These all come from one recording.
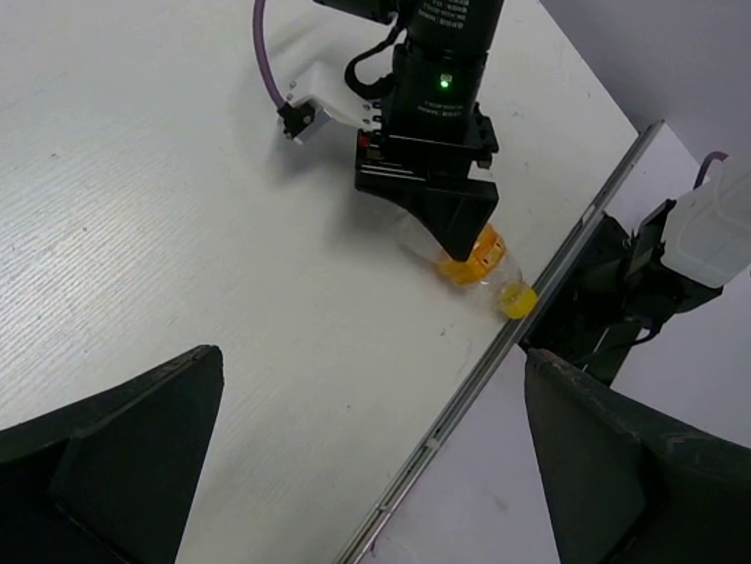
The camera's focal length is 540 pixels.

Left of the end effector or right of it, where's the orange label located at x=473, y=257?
right
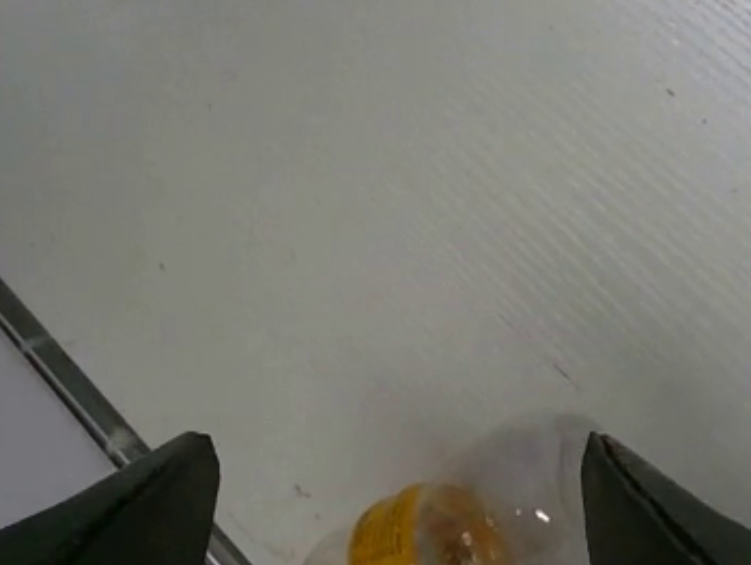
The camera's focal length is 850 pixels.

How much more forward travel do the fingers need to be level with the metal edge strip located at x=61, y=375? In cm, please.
15.2 cm
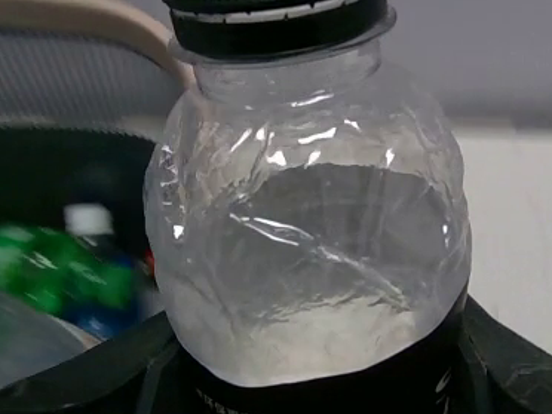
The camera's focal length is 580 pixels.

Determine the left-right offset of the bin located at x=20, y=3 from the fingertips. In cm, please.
17.4 cm left
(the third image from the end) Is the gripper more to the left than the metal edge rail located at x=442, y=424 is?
yes
